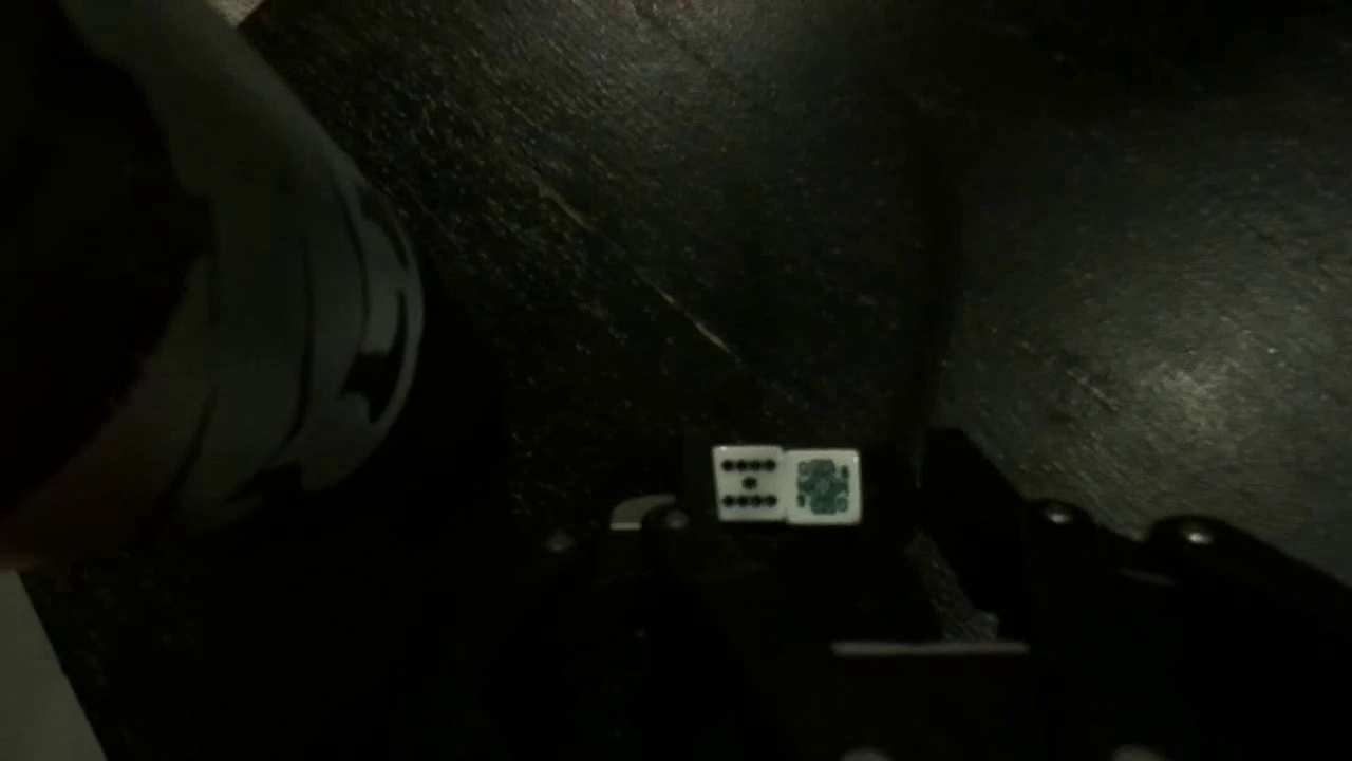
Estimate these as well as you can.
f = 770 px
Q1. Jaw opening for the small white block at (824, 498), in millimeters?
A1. Approximately 16 mm.

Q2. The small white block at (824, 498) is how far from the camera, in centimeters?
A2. Its depth is about 16.3 cm.

